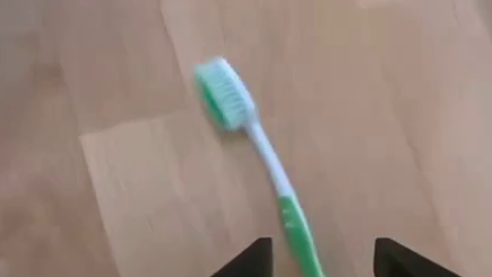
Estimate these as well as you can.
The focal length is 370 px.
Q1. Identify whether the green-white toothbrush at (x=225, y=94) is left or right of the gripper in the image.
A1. left

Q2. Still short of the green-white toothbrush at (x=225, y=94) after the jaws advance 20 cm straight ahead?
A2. nope

